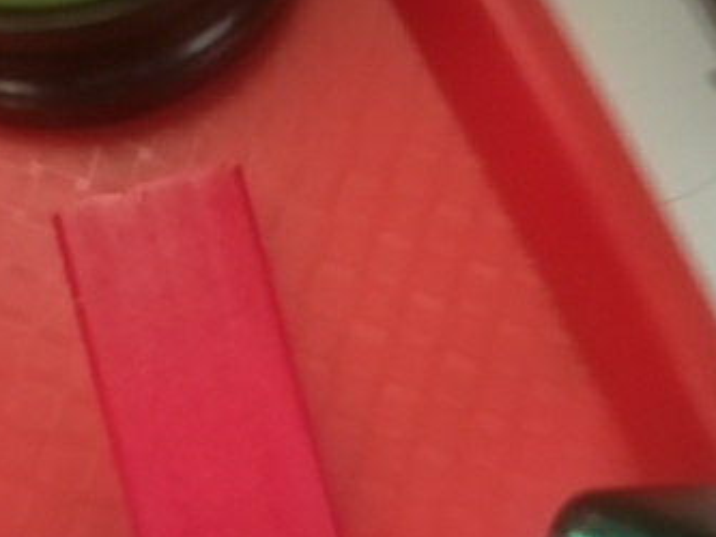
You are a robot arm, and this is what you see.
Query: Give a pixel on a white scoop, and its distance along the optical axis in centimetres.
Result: I'd need a view that shows the white scoop, and this one doesn't.
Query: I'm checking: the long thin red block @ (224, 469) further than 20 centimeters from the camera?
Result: No
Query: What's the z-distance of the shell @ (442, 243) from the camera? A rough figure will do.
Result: There isn't a shell in this view.
